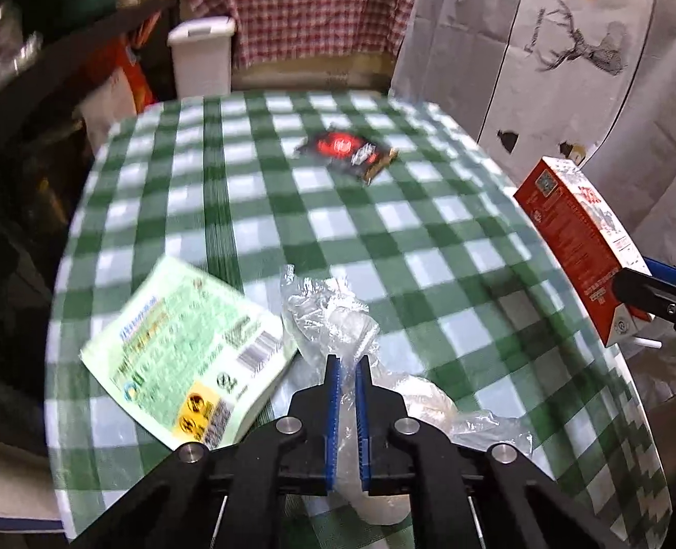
depth order the green checked table at pixel (245,198) vs the spot at pixel (423,174) - farther:
the spot at pixel (423,174)
the spot at pixel (371,459) z-depth:
6.4 cm
the green printed packet at pixel (184,351) range from camera:
15.1 cm
depth reading for the spot at pixel (174,409):
13.4 cm
nearer the camera, the spot at pixel (325,233) or the spot at pixel (392,76):
the spot at pixel (325,233)
farther from lens, the spot at pixel (409,86) or the spot at pixel (96,212):
the spot at pixel (409,86)
